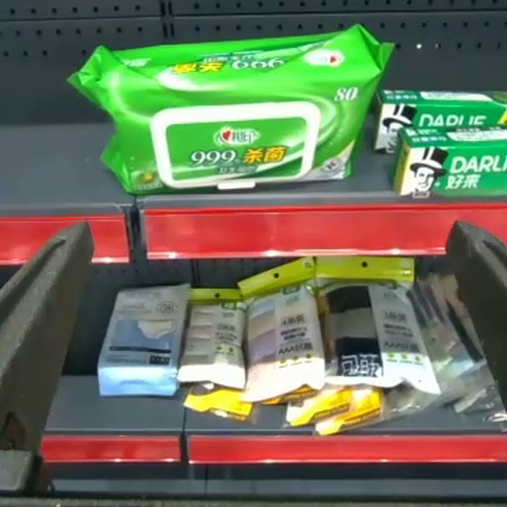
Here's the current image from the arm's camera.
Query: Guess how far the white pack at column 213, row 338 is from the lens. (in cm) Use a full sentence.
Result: The white pack at column 213, row 338 lies at roughly 71.8 cm from the camera.
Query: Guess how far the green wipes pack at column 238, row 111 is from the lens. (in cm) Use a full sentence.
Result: The green wipes pack at column 238, row 111 lies at roughly 29.5 cm from the camera.
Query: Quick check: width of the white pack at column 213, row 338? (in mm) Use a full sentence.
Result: The white pack at column 213, row 338 has a width of 90 mm.
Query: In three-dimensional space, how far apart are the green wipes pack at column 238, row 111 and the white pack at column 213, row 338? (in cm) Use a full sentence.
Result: In the real scene, the green wipes pack at column 238, row 111 and the white pack at column 213, row 338 are separated by 48.0 cm, point to point.
